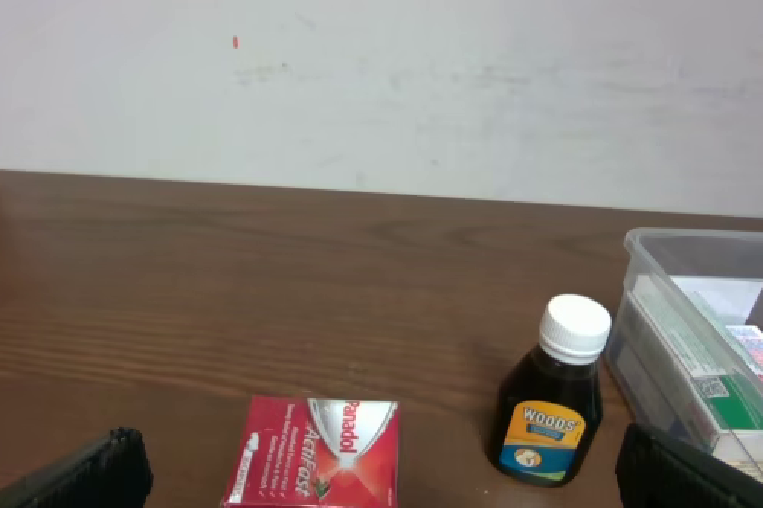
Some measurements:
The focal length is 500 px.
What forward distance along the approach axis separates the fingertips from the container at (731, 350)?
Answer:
Approx. 13.6 centimetres.
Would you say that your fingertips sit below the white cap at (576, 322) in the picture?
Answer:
Yes.
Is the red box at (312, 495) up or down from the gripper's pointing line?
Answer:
In gripper coordinates, pointing straight at the red box at (312, 495) requires the gripper to move down.
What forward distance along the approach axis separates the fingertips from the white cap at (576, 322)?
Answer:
Approx. 12.6 centimetres.
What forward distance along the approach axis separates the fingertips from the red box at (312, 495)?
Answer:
Approx. 9.6 centimetres.
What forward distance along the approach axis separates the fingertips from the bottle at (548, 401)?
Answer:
Approx. 12.3 centimetres.
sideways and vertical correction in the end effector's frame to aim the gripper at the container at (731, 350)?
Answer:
The sideways and vertical offset from the gripper's axis to the container at (731, 350) is 18.3 centimetres right and 7.1 centimetres down.
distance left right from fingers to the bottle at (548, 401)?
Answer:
Roughly 8.9 centimetres right for the bottle at (548, 401).
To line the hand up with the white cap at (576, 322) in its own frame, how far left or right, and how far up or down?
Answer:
To center the white cap at (576, 322) on the tool axis, the gripper moves 9.5 centimetres right and 4.8 centimetres down.
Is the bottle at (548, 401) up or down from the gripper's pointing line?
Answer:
In the gripper's own frame, pointing straight at the bottle at (548, 401) requires the gripper to move down.
